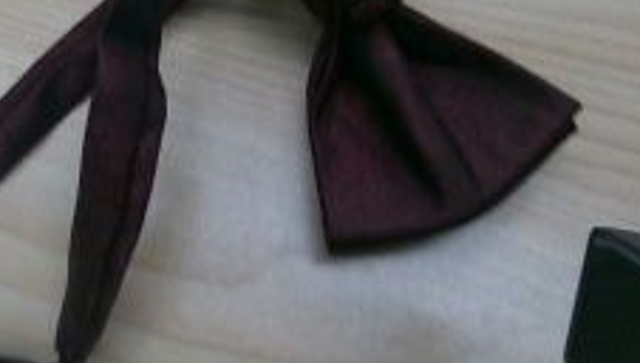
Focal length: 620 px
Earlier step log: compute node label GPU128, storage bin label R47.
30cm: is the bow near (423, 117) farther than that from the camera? No.
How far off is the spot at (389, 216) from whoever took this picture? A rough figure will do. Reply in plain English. Roughly 13cm from the viewpoint.
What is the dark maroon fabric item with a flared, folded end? It looks like a bow tie.
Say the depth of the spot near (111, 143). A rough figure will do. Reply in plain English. The depth is 13cm.
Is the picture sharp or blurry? The picture is somewhat blurry, with soft detail.
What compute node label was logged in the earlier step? The compute node label was GPU128.
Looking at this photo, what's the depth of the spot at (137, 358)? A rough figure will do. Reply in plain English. Somewhere near 13cm.
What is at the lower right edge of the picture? It is a dark object with a straight edge, only partly in view, and it may be part of the gripper.
